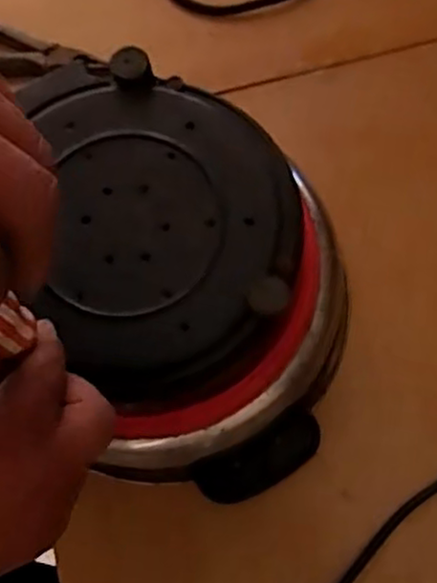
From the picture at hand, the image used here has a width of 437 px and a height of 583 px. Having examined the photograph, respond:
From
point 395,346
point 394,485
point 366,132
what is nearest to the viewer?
point 394,485

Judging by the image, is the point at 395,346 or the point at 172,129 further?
the point at 395,346

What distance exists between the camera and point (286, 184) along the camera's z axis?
17.37 inches

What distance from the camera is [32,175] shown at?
9.26 inches

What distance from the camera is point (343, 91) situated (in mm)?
637

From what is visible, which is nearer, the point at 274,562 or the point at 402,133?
the point at 274,562

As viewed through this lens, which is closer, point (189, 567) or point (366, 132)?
point (189, 567)

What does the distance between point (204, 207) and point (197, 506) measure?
0.245 metres

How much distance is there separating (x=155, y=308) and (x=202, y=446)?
0.121 metres

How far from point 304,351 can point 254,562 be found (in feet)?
0.568

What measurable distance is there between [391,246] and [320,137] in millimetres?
120

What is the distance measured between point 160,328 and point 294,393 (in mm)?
123

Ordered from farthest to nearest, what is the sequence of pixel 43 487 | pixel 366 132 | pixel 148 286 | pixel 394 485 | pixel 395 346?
pixel 366 132
pixel 395 346
pixel 394 485
pixel 148 286
pixel 43 487

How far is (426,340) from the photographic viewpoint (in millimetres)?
561

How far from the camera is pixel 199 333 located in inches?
16.21

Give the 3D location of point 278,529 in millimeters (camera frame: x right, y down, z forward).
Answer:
(46, 184, 519)

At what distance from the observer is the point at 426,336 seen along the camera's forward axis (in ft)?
1.843

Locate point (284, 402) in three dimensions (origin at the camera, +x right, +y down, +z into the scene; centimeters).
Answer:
(4.7, 7.9, 48.4)

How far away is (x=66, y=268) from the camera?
0.434 m

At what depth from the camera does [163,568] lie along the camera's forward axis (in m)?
0.532

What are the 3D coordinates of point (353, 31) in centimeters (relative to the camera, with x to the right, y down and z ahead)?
(12.5, -23.7, 64.8)

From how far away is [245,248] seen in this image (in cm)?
42.6

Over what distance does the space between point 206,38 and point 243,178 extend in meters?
0.278
